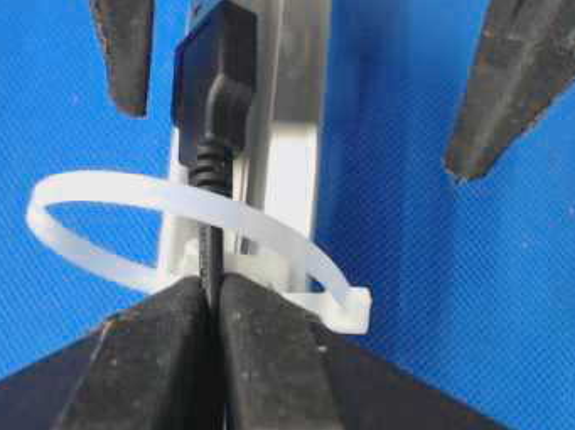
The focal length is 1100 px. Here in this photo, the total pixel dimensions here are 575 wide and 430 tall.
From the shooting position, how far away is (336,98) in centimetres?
25.7

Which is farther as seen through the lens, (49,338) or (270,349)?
(49,338)

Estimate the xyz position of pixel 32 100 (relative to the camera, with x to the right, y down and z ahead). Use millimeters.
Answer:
(-58, -26, 247)

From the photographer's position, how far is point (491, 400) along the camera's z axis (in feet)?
0.756

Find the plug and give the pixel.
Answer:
(220, 34)

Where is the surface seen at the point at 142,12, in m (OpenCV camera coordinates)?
(-0.019, -0.027, 0.144)

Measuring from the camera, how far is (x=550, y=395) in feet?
0.763

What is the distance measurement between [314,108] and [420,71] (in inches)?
1.99

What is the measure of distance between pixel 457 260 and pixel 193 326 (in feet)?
0.414

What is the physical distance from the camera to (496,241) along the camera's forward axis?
0.247 m

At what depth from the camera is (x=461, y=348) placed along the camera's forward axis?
9.23 inches

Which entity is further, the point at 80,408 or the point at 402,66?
the point at 402,66

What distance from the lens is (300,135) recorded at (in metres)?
0.219

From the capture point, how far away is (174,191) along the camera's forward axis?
0.499 ft

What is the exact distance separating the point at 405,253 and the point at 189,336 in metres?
0.127

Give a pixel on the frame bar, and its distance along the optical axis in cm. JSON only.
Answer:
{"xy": [284, 2], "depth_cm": 23.2}

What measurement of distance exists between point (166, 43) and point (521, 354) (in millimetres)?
107

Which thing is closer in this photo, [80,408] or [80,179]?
[80,408]

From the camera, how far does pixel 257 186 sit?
0.214 m

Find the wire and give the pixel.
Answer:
(211, 252)
